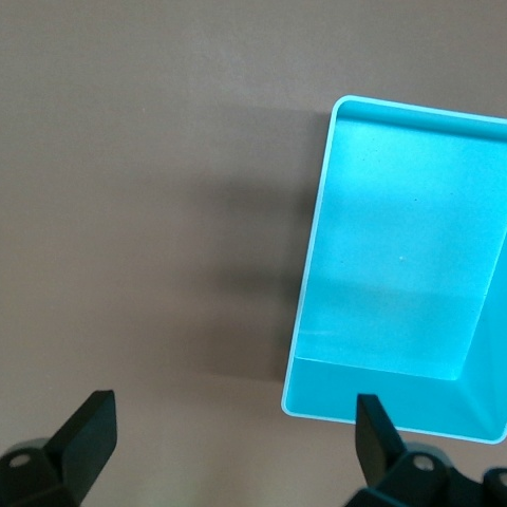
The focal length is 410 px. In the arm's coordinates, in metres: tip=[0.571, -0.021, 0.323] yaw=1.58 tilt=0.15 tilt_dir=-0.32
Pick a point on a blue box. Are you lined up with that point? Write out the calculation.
Blue box: pixel (452, 216)
Going straight down, the gripper lands at: (268, 234)
Error right in the picture ≈ 0.207 m
Error up in the picture ≈ 0.022 m
Picture right, in the arm's axes = (cos(yaw), sin(yaw)) = (cos(1.58), sin(1.58)) = (-0.009, 1.000)
Picture up, in the arm's axes = (-sin(yaw), cos(yaw)) = (-1.000, -0.009)
Move = error right · picture right + error up · picture up = 0.207 · (-0.009, 1.000) + 0.022 · (-1.000, -0.009) = (-0.024, 0.207) m
Goal = tip + move = (0.571, -0.021) + (-0.024, 0.207) = (0.547, 0.186) m
Length of the move = √((-0.024)² + 0.207²) = 0.208 m
Lined up (within 0.02 m)? 0.208 ≥ 0.02, so no
